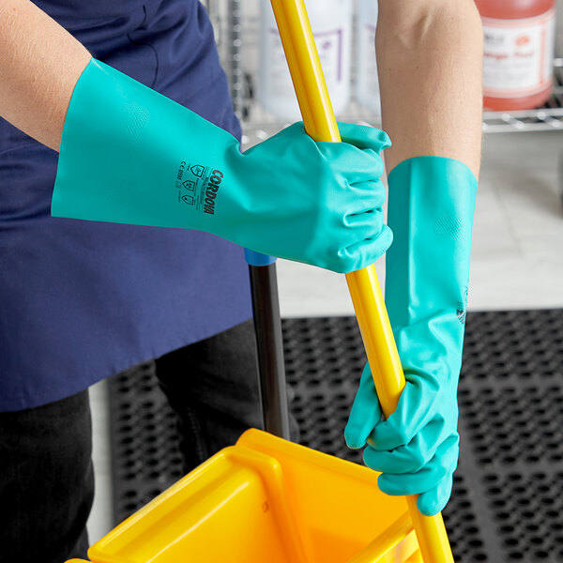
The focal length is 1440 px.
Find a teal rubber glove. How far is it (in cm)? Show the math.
Pixel: (420, 331)
Opposite edges: (420, 511), (437, 157)
Size in pixels = √((437 − 420)² + (511 − 157)²) = 354 px
Physical size ≈ 28.2 cm
Depth = focal length × physical size ÷ size in pixels = 1440 × 28.2 ÷ 354 = 114.7 cm
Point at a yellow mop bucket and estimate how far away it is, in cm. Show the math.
Pixel: (266, 513)
Opposite edges: (75, 561), (407, 508)
Size in pixels = √((407 − 75)² + (561 − 508)²) = 336 px
Physical size ≈ 26.7 cm
Depth = focal length × physical size ÷ size in pixels = 1440 × 26.7 ÷ 336 = 114.4 cm
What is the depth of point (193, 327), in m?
1.360
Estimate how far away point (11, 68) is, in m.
1.013
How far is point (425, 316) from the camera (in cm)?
114.6
